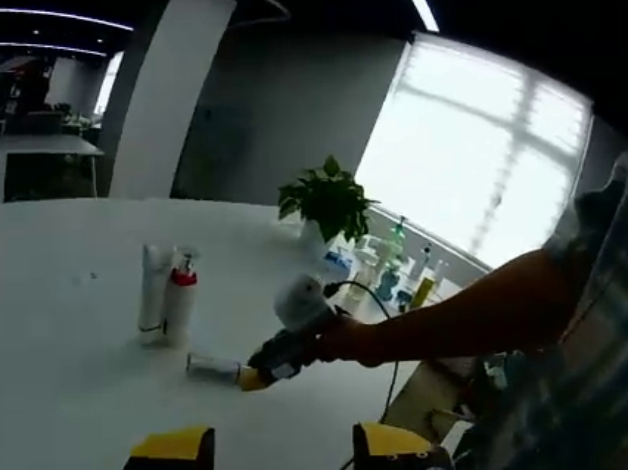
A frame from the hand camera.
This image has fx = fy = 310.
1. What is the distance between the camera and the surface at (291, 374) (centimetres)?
approx. 40.5 centimetres
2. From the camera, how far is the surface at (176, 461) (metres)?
approx. 0.067 metres
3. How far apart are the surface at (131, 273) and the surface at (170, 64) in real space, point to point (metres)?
approx. 2.529 metres
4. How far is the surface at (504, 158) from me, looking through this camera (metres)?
approx. 2.095 metres
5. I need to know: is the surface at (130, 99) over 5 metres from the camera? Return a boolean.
false
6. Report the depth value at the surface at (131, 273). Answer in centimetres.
approx. 61.4 centimetres
